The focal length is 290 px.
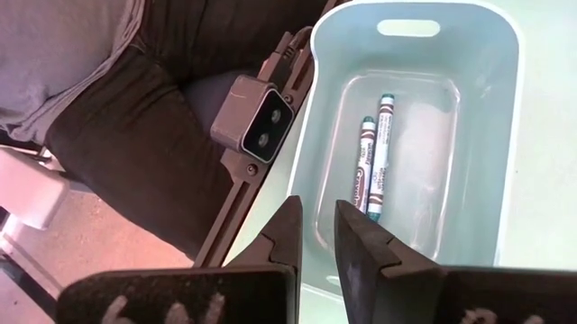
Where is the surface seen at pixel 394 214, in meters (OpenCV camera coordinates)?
(0.066, 0.033, 0.188)

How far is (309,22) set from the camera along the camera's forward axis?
556 mm

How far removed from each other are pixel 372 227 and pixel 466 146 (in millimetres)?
134

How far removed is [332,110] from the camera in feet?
0.684

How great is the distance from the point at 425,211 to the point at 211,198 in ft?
1.268

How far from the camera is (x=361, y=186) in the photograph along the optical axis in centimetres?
19.2

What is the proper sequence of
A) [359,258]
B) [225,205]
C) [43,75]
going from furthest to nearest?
[43,75] > [225,205] > [359,258]

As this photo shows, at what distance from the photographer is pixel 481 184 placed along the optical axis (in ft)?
0.496

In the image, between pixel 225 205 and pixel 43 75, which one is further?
pixel 43 75

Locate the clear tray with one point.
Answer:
[505, 108]

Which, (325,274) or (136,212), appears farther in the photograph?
(136,212)

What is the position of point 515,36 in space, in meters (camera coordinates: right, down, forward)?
(0.104, -0.060, 0.135)

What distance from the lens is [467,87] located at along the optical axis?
182mm

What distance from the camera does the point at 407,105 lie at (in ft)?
0.654

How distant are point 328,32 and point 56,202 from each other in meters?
0.564

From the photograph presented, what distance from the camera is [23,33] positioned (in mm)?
410

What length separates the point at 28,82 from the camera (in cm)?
46.5

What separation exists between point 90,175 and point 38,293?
1.177 metres
